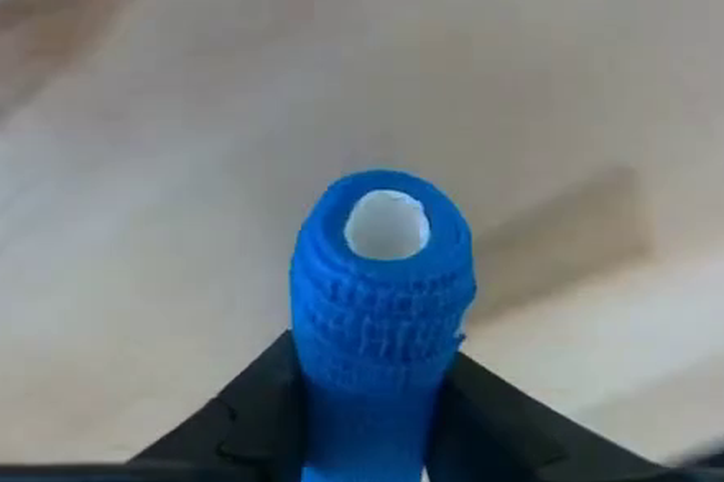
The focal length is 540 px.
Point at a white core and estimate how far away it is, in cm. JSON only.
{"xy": [385, 226], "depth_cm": 8.4}
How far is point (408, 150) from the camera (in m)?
0.108
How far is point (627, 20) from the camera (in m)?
0.096
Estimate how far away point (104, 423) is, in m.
0.150
